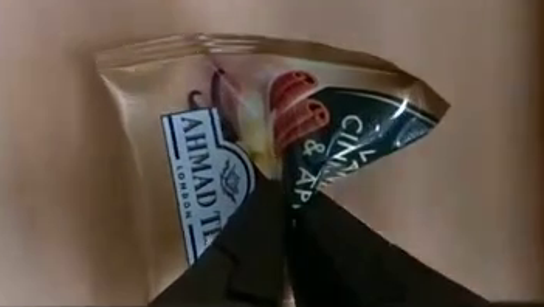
Can you tell how far the spot at (397, 286) is from the camera?
[a] 3.6 centimeters
[b] 6.5 centimeters
[c] 2.0 centimeters
[b]
Can you tell how far the spot at (13, 175) is from the camera?
[a] 19.5 centimeters
[b] 10.2 centimeters
[c] 5.3 centimeters
[b]
Can you tell how far the spot at (34, 82) is from the camera?
[a] 10.0 centimeters
[b] 6.4 centimeters
[a]
Can you tell how far the spot at (230, 110) is from the camera?
[a] 6.4 centimeters
[b] 10.4 centimeters
[b]
